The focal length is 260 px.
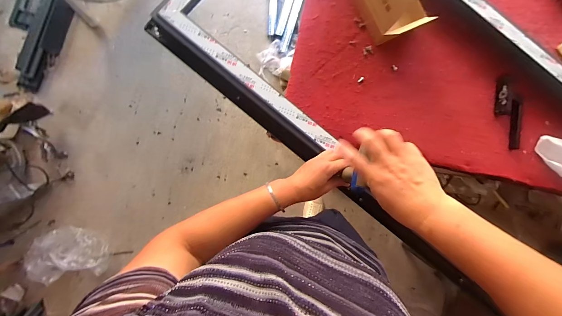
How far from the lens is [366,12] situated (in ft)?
2.069

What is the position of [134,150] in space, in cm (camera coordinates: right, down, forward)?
(-76.0, -4.1, 135.0)

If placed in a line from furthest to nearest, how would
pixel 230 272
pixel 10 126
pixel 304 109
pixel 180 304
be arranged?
pixel 10 126 > pixel 304 109 > pixel 230 272 > pixel 180 304

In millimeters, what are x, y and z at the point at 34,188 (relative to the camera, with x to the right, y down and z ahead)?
(-1216, 151, 1287)

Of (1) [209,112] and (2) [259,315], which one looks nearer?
(2) [259,315]

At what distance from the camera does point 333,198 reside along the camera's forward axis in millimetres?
1416

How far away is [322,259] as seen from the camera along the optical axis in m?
0.289

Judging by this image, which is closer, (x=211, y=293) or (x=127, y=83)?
(x=211, y=293)

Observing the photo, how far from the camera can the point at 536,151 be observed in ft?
2.112

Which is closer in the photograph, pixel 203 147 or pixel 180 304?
pixel 180 304

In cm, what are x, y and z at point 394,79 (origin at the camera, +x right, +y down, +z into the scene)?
(27.5, -19.2, 63.2)

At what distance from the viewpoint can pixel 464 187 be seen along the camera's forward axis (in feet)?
4.095

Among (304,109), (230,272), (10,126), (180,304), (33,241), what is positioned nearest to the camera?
(180,304)

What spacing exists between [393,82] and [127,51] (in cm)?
133.8

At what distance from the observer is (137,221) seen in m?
1.350

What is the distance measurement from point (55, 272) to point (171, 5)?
152.4 cm

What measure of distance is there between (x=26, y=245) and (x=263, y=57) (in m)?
1.563

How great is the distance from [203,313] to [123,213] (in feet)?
4.470

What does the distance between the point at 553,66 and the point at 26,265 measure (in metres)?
2.152

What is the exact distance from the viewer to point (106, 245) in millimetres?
1298

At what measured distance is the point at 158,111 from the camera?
1368mm

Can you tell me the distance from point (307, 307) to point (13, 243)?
1.867m

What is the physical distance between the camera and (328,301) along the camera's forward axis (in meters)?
0.244
